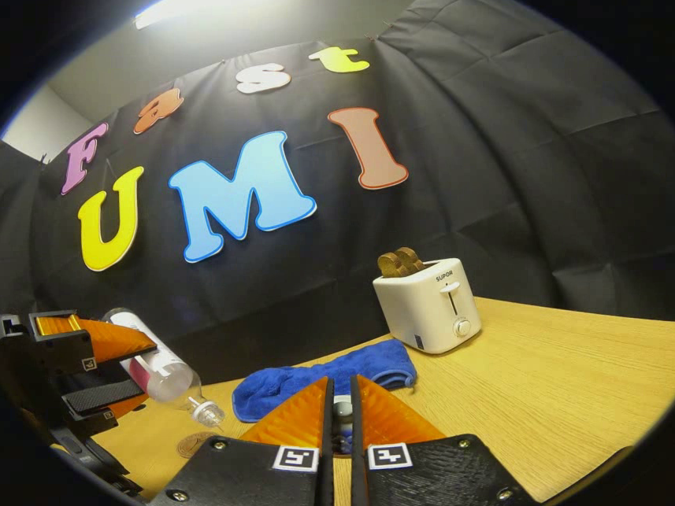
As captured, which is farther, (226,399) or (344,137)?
(344,137)

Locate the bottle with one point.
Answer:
[158, 371]

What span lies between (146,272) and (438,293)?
66.6 centimetres

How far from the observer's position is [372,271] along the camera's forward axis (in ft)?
1.955

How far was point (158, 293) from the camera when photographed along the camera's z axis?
20.23 inches

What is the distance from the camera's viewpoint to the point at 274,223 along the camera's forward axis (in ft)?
1.896

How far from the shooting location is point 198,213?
0.562 m

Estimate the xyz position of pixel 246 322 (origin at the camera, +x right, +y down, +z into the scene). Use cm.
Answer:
(-21.2, 17.9, 53.9)

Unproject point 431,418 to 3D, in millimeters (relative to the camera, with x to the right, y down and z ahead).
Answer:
(104, 204, 208)

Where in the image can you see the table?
(543, 397)

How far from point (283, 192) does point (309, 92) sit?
1.524 feet

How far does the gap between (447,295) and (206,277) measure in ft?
1.681

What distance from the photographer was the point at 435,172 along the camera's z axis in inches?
26.22

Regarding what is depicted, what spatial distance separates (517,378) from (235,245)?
0.604 metres

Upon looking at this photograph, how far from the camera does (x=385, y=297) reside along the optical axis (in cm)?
49.0

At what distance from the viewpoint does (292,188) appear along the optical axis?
60.0cm

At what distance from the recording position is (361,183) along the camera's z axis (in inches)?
24.99

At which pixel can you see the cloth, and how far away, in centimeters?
(286,388), 36.6 centimeters

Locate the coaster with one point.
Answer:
[196,445]

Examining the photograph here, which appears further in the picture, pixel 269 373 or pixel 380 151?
pixel 380 151
